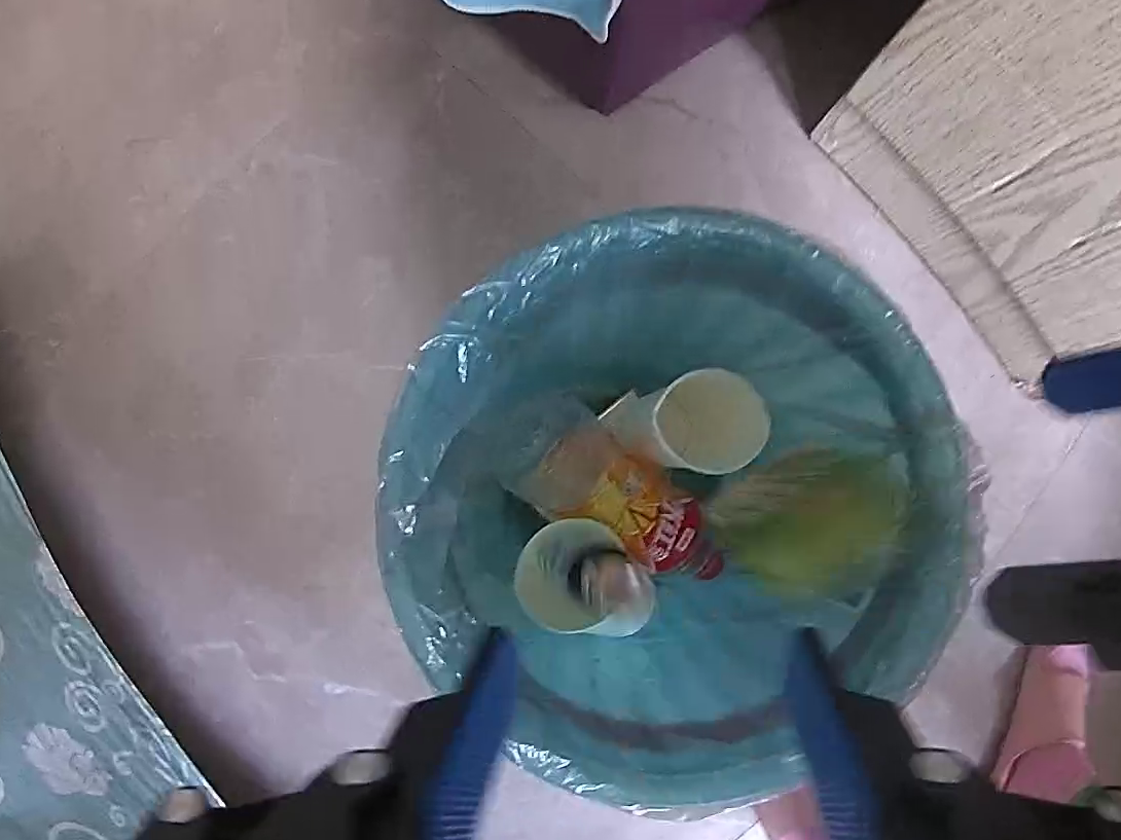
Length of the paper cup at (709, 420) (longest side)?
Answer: about 86 mm
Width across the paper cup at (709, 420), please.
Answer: about 59 mm
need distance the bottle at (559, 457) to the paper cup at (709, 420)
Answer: about 95 mm
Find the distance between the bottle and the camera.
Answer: about 367 mm
